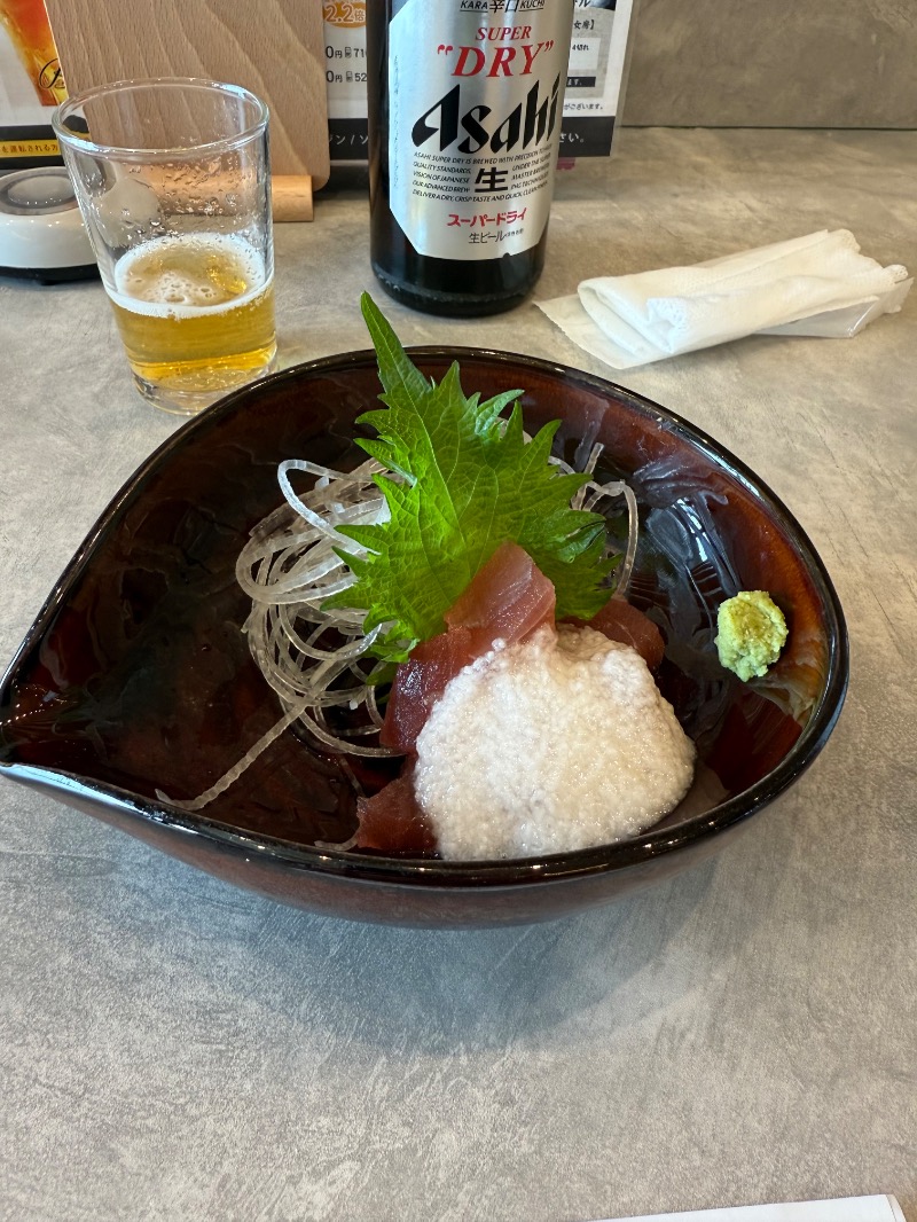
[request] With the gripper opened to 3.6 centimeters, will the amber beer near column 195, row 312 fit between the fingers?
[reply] No
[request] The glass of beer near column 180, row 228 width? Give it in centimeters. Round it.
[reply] 6 centimeters
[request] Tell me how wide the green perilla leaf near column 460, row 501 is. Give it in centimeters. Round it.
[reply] 7 centimeters
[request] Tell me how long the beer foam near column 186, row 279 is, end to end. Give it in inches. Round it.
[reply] 2 inches
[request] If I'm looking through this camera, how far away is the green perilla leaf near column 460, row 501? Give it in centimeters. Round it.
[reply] 31 centimeters
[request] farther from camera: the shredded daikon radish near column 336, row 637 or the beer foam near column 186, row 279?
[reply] The beer foam
